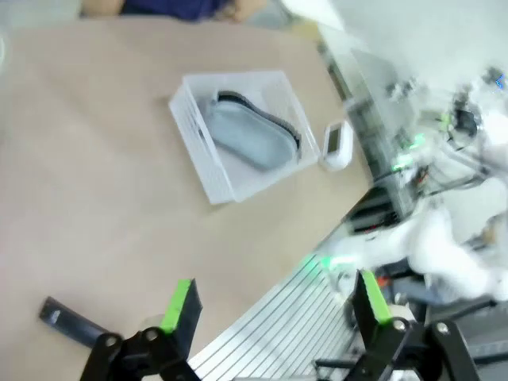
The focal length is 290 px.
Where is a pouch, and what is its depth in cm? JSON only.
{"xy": [247, 137], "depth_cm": 51.9}
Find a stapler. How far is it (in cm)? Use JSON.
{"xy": [75, 321], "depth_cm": 26.1}
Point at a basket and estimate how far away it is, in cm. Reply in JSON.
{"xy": [191, 135], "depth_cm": 46.0}
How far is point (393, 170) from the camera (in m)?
1.71
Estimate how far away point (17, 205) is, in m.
0.27
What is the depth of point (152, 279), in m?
0.39
